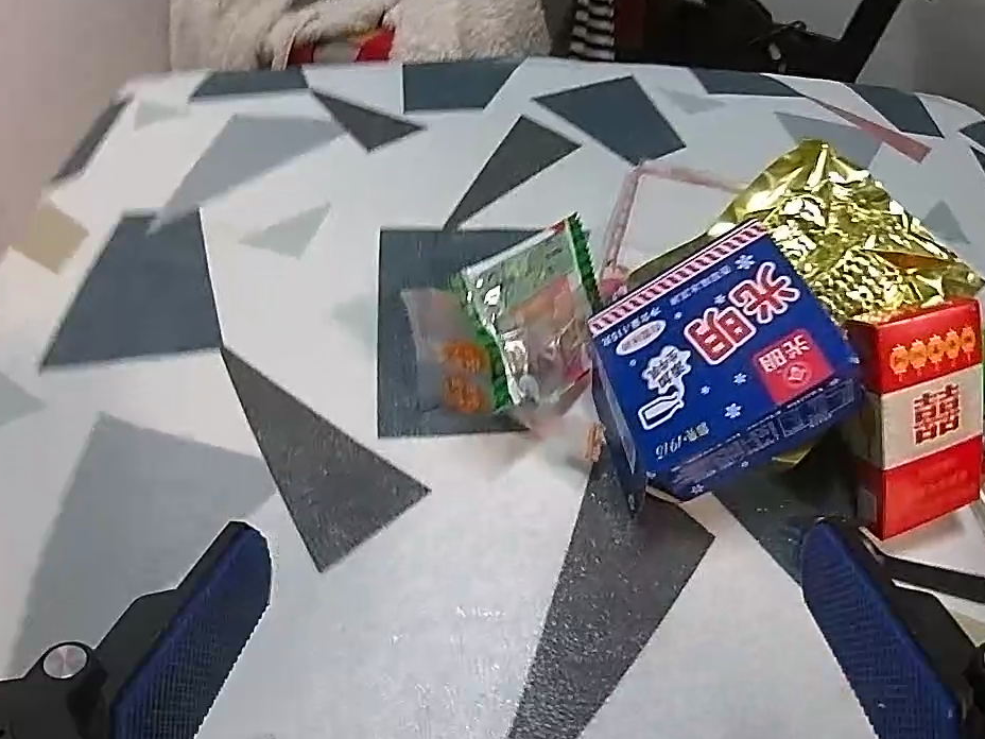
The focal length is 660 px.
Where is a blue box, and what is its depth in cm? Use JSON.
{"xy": [720, 364], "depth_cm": 22.4}
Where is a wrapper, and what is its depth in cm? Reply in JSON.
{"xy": [849, 240], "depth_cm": 26.2}
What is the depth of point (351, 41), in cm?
72.4
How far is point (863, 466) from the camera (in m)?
0.23
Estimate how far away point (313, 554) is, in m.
0.23
